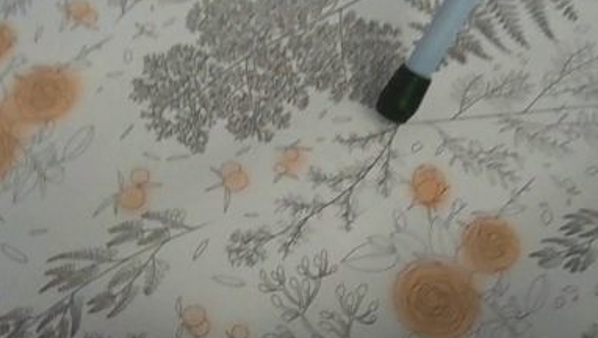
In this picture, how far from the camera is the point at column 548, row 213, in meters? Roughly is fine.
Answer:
0.33
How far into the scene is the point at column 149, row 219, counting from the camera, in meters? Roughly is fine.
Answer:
0.30
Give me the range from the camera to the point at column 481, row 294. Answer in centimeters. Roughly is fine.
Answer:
31
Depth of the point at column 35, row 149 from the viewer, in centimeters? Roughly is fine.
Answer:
30
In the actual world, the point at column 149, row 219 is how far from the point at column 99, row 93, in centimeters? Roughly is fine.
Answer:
7
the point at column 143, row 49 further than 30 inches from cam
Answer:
No.
